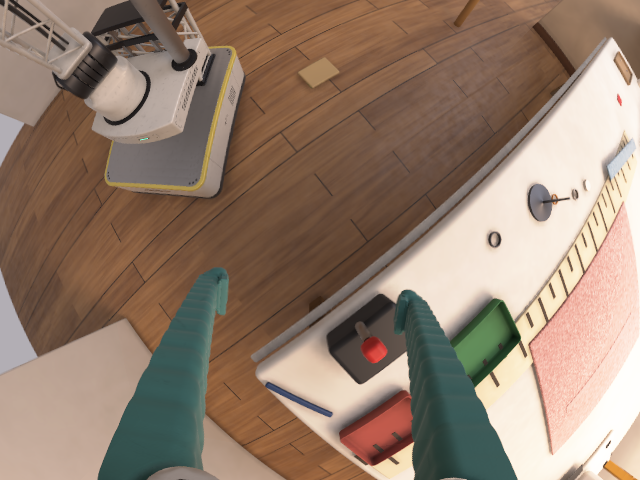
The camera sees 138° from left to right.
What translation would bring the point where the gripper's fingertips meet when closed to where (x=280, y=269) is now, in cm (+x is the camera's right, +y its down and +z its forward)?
(-16.7, 6.3, 87.7)

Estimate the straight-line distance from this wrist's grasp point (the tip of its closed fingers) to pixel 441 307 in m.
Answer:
0.306

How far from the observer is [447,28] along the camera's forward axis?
1.203 metres

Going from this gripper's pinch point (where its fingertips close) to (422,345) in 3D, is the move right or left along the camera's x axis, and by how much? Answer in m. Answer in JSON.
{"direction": "right", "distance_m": 0.070}

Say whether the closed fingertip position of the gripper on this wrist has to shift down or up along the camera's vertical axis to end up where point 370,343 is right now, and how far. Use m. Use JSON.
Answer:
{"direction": "down", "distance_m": 0.051}

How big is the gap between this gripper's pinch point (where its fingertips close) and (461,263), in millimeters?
336

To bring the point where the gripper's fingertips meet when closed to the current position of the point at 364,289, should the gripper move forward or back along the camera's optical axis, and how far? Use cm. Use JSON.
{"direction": "forward", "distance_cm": 18.4}

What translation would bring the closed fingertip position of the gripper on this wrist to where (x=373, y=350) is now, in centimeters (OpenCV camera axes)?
(7.0, 5.7, -1.4)

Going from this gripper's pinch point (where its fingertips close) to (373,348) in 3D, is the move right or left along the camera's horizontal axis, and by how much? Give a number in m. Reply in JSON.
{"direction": "right", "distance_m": 0.069}

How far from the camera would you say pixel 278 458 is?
1179 millimetres

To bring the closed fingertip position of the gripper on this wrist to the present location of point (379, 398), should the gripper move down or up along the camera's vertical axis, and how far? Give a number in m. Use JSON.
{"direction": "down", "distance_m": 0.253}

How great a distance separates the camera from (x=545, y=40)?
48.30 inches

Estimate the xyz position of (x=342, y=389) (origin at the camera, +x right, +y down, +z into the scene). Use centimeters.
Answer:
(4.4, 29.1, 46.2)

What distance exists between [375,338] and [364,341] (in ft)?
0.091

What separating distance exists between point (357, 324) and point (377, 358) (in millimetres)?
95

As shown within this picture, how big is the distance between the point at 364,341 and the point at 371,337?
0.85 inches

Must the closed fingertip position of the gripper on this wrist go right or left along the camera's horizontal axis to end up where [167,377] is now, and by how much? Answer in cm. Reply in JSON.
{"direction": "left", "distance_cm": 4.4}

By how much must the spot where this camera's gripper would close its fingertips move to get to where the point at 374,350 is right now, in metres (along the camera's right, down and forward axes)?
(0.071, 0.057, -0.014)

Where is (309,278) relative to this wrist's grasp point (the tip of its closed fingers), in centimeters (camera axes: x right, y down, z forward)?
(-3.8, 10.4, 88.3)

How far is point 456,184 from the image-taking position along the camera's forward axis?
1205 mm
